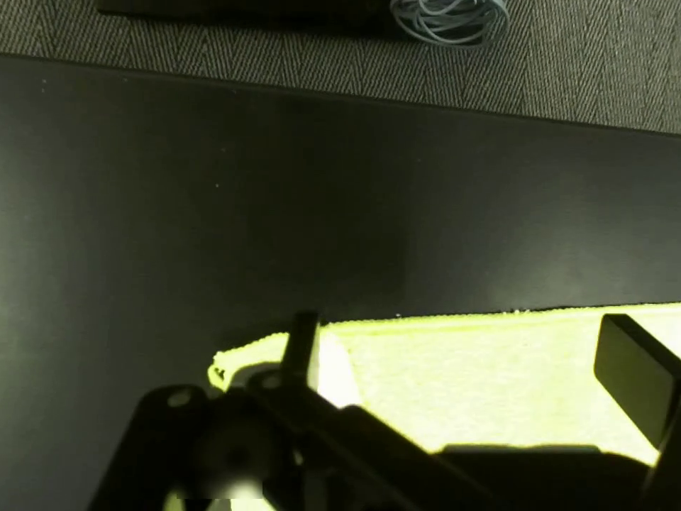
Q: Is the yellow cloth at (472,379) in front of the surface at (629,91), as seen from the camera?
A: Yes.
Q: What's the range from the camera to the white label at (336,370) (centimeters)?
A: 21.7
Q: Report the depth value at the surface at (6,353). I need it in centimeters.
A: 20.3
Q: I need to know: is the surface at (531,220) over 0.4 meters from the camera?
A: No.
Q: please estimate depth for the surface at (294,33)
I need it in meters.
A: 0.896
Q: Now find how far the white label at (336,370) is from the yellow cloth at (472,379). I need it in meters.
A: 0.060
